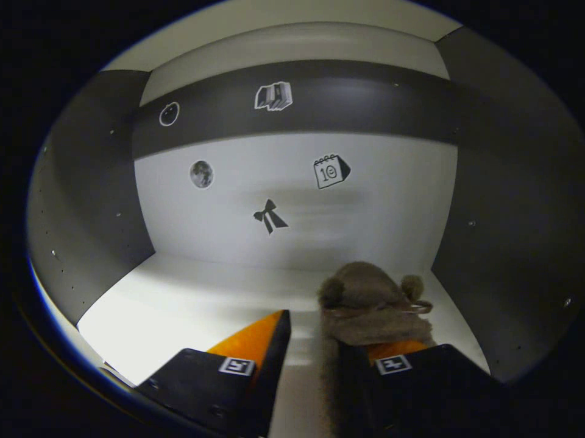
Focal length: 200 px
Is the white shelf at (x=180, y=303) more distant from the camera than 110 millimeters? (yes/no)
Yes

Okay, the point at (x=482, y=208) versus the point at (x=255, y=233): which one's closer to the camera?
The point at (x=482, y=208)

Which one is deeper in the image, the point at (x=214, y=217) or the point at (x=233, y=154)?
The point at (x=214, y=217)

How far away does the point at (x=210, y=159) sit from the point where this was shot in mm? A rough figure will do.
~226 millimeters

